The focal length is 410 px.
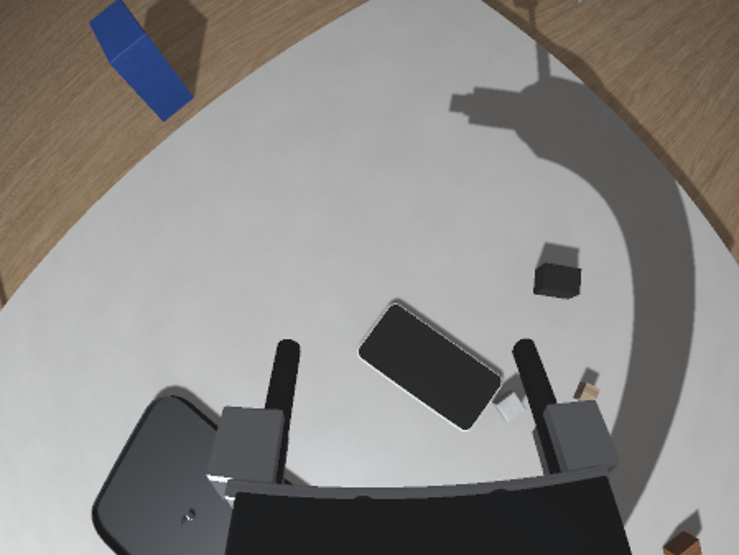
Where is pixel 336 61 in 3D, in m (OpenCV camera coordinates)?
(-0.045, -0.300, 0.518)

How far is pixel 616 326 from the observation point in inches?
16.57

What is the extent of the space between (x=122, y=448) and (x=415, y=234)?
1.504 feet

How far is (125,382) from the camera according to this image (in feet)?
1.48

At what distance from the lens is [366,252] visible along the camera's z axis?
1.509 ft

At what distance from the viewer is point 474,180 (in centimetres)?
46.8

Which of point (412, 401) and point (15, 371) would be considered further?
point (15, 371)

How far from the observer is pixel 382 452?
1.363 ft

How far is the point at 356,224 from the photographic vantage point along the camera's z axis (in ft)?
1.53

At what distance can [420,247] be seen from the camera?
457 millimetres

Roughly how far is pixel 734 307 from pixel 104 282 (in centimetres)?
86.6

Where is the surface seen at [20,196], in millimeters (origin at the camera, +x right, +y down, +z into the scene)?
(-1629, -367, 1408)

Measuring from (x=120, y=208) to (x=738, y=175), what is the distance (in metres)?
2.03

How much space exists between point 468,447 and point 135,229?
49.4cm

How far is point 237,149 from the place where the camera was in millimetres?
501

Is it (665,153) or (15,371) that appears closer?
(15,371)

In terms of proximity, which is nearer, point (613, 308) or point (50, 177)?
point (613, 308)
